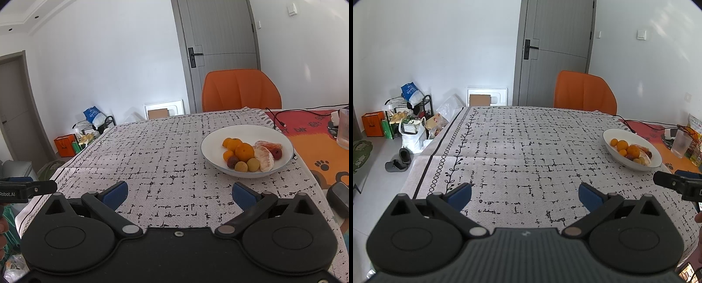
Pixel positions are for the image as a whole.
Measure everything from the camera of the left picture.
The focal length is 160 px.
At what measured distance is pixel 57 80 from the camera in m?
1.809

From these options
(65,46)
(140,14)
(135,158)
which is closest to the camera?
(135,158)

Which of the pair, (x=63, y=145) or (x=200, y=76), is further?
(x=63, y=145)

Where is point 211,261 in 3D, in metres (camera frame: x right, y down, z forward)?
(0.009, 0.034, 0.038)

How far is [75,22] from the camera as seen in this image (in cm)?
141.4

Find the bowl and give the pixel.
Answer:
(218,161)

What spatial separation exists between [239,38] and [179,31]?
668mm

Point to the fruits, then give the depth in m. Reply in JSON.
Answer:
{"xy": [245, 151], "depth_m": 0.305}

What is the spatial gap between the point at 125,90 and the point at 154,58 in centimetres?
53.4

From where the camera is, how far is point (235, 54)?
1.524m

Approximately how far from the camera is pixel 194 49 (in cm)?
154.6

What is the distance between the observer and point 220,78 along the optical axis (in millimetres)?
843

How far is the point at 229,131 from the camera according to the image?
408mm

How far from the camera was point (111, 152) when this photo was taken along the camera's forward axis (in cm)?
46.9

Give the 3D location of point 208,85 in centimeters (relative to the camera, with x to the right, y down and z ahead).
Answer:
(15.8, -31.4, 82.4)

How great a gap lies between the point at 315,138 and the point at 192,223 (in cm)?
42.9

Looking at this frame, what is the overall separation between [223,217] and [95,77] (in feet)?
7.169

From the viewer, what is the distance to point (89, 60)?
1.683 metres

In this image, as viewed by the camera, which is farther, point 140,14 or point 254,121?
point 140,14
